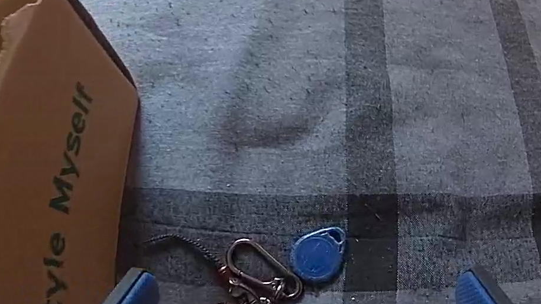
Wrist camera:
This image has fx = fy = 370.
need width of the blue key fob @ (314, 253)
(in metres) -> About 0.028 metres.
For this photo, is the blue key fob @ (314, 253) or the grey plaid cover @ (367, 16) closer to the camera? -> Looks like the blue key fob.
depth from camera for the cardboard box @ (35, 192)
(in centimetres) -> The cardboard box @ (35, 192) sits about 12.4 centimetres away.
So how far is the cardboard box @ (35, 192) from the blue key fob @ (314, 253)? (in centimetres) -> Estimated: 14.2 centimetres.
